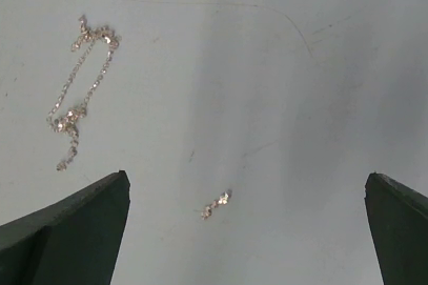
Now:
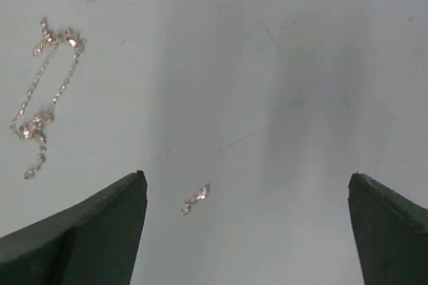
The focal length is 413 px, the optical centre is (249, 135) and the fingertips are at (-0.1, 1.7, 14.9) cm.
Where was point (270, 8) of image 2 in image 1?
[304, 10]
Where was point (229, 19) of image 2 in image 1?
[261, 20]
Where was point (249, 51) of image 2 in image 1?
[280, 53]
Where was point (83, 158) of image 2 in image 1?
[111, 154]
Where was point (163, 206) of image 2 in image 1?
[183, 209]
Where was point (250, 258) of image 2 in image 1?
[270, 269]
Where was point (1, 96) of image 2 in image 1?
[40, 89]
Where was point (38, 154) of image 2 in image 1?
[70, 147]
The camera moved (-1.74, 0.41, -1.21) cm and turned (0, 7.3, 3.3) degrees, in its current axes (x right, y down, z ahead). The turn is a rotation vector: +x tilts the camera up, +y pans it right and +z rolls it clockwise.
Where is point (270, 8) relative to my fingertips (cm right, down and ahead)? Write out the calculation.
In image 1: (304, 10)
Lens distortion: small
With the camera's turn undone = (304, 10) rotated by (0, -7.3, -3.3) degrees = (244, 10)
Parallax in x = 244 - 270 = -26 px
Pixels from centre = 244 - 249 = -5 px
Depth = (focal length * move right - pixels from centre * move ahead) / parallax = (413 * (-1.74) - (-5) * (-1.21)) / (-26) = (-718.62 - 6.05) / (-26) = -724.67 / (-26) = 27.9 cm
Right of the camera = (x - centre x) * depth / focal length = (270 - 249) * 27.9 / 413 = 1.4 cm
Down from the camera = (y - centre y) * depth / focal length = (8 - 135) * 27.9 / 413 = -8.6 cm
Offset = (right, down, depth) - fingertips = (1.4, -8.6, 27.9) - (-0.1, 1.7, 14.9) = (1.5, -10.3, 13.0) cm
Between the fingers? no
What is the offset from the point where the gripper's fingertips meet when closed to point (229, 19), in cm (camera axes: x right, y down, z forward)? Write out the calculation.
In image 1: (261, 20)
Lens distortion: small
With the camera's turn undone = (261, 20) rotated by (0, -7.3, -3.3) degrees = (202, 20)
Parallax in x = 202 - 229 = -27 px
Pixels from centre = 202 - 249 = -47 px
Depth = (focal length * move right - pixels from centre * move ahead) / parallax = (413 * (-1.74) - (-47) * (-1.21)) / (-27) = (-718.62 - 56.87) / (-27) = -775.49 / (-27) = 28.7 cm
Right of the camera = (x - centre x) * depth / focal length = (229 - 249) * 28.7 / 413 = -1.4 cm
Down from the camera = (y - centre y) * depth / focal length = (19 - 135) * 28.7 / 413 = -8.1 cm
Offset = (right, down, depth) - fingertips = (-1.4, -8.1, 28.7) - (-0.1, 1.7, 14.9) = (-1.3, -9.8, 13.8) cm
Between the fingers? no
